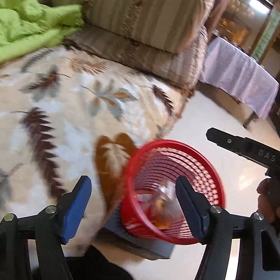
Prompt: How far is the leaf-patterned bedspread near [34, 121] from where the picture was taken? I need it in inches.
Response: 9.6

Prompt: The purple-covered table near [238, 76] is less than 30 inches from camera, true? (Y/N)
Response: N

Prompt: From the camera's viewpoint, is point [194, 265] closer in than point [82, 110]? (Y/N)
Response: N

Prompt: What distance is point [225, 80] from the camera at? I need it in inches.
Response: 59.6

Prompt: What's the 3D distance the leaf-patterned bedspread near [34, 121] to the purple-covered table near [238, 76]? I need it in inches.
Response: 74.2

